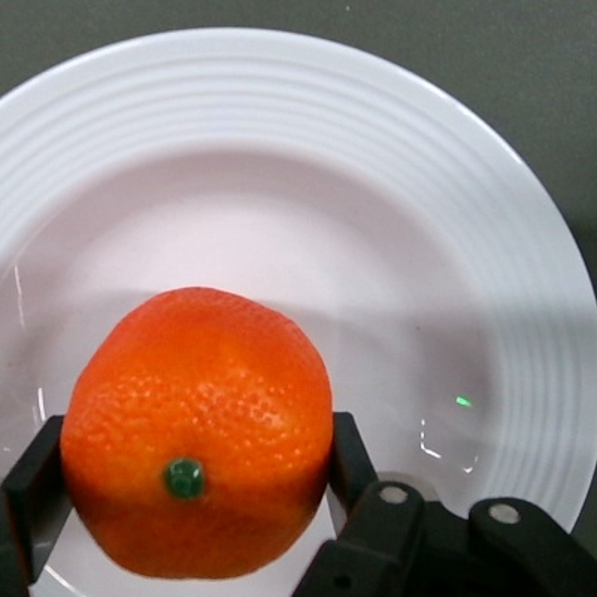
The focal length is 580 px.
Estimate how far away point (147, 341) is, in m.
0.134
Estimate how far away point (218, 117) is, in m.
0.163
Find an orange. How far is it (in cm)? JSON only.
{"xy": [199, 430], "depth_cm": 12.1}
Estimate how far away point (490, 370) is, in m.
0.177
